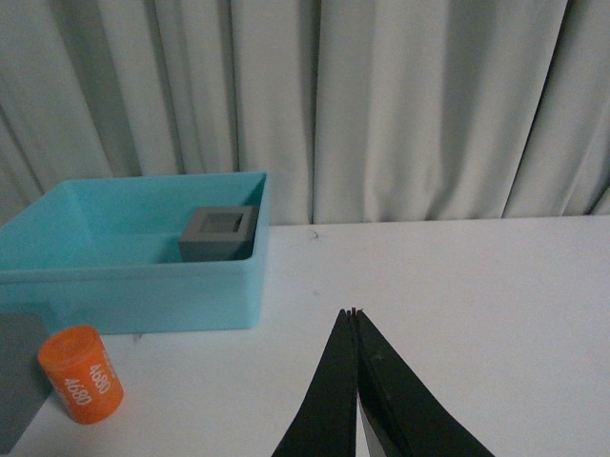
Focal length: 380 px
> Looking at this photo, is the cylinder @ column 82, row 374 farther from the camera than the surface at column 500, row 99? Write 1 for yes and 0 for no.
0
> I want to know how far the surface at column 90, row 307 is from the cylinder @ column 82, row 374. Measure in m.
0.11
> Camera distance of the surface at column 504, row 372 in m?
0.39
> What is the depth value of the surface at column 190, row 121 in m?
0.54
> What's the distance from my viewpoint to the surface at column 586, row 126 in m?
0.54
